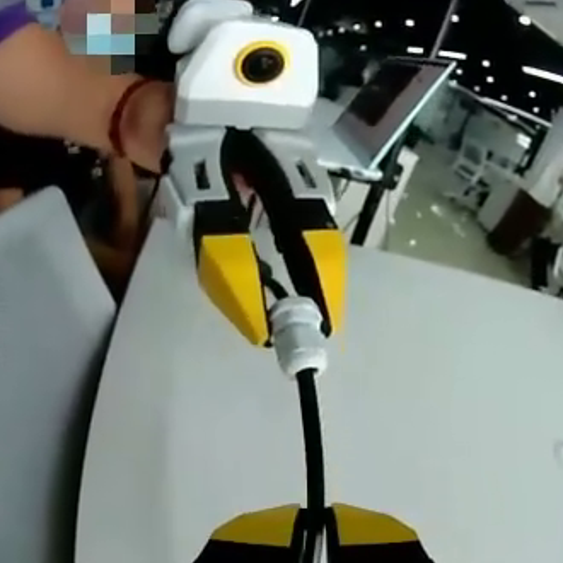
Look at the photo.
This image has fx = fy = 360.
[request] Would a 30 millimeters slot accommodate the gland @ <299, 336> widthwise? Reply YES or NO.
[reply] YES
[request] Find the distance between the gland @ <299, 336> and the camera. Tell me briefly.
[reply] The estimated depth of the gland @ <299, 336> from the camera is 121 millimeters.
